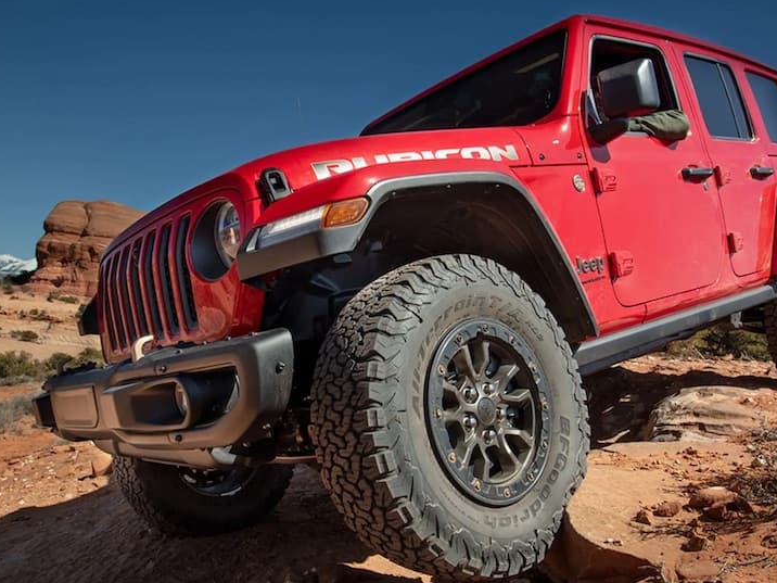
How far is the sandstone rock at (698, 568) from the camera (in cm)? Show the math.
Endpoints: (676, 568), (719, 568)
Real span ~ 12.4 cm
Span in pixels = 719 - 676 = 43 px
Focal length ~ 650 px
Depth = focal length * real span / span in pixels = 650 * 12.4 / 43 = 187.4 cm
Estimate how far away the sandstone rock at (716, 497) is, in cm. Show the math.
Endpoints: (689, 500), (738, 496)
Real span ~ 17.1 cm
Span in pixels = sqrt((738 - 689)**2 + (500 - 496)**2) = 49 px
Depth = focal length * real span / span in pixels = 650 * 17.1 / 49 = 226.8 cm
